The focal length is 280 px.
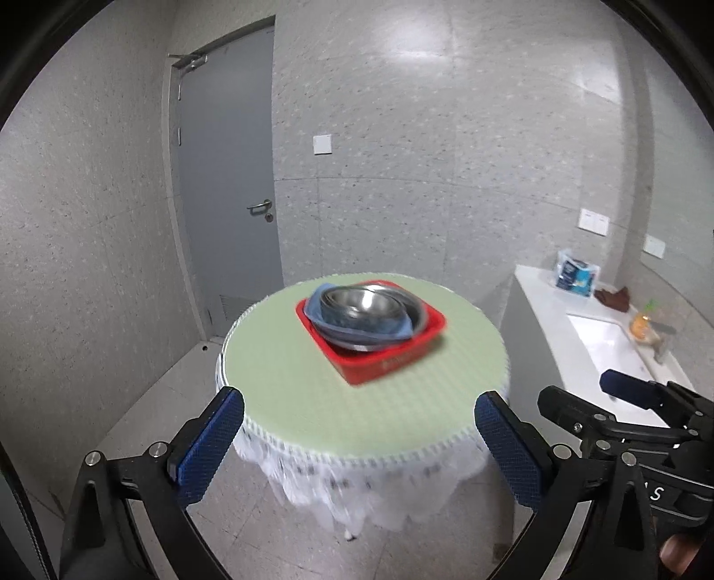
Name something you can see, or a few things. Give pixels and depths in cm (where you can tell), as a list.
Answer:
- blue plate [315, 304]
- steel plate [420, 312]
- round table [290, 388]
- grey door [228, 179]: 114.8 cm
- white counter [536, 304]: 86.0 cm
- red plastic basket [388, 364]

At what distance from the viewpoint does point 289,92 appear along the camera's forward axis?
88.6cm

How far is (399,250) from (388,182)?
283 mm

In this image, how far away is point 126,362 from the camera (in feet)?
4.269

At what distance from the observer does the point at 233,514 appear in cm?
93.1

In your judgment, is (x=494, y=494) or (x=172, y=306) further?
(x=172, y=306)

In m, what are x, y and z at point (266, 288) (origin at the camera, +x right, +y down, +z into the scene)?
(-0.481, -0.110, 1.408)

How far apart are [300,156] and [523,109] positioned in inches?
36.50

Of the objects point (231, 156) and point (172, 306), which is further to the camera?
point (172, 306)

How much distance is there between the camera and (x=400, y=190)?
1020 millimetres

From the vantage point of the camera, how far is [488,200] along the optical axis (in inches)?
37.34

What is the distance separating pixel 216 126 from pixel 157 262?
0.966 m

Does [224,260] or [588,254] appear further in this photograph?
[224,260]

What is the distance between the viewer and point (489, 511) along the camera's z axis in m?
0.942

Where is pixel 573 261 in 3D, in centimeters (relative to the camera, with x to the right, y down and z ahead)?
(89.3, -20.2, 90.9)

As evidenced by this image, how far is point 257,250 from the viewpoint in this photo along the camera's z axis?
4.288 ft

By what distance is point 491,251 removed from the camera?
1.041 meters

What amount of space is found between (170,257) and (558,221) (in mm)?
2205
